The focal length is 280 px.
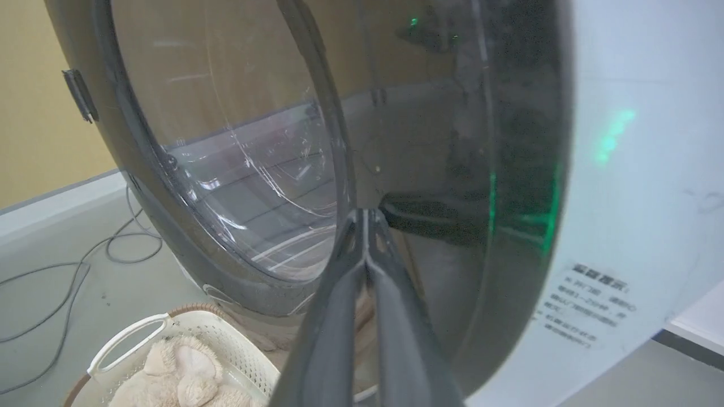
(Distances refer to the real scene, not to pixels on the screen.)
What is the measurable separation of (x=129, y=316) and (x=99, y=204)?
1.668 ft

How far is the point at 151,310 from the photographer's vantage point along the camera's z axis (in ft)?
1.992

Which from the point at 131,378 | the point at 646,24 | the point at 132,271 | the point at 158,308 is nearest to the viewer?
the point at 646,24

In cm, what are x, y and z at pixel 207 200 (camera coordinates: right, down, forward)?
(-19.1, -0.2, 34.5)

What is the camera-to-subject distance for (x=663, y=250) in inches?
3.69

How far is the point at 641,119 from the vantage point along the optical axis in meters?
0.082

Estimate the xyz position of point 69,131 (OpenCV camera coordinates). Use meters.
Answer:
(-0.848, -0.207, 0.766)

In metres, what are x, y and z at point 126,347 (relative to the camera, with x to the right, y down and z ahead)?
(-0.359, 0.224, 0.409)

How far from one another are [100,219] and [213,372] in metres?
0.737

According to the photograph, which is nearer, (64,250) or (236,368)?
(236,368)

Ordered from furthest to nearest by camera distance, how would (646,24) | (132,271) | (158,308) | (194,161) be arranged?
1. (132,271)
2. (158,308)
3. (194,161)
4. (646,24)

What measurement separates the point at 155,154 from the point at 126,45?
0.121m

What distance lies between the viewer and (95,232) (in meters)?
0.780

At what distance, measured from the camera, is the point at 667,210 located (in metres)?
0.089

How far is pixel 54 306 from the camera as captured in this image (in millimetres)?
593

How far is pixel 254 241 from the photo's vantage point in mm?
323

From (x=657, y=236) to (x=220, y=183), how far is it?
37.8 cm

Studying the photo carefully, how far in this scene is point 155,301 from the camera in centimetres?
62.3

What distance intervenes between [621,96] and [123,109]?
42.1 cm

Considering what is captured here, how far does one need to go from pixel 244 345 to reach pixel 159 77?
398 mm

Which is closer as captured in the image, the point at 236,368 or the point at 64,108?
the point at 236,368

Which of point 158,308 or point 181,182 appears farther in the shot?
point 158,308

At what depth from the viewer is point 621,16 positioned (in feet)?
0.244
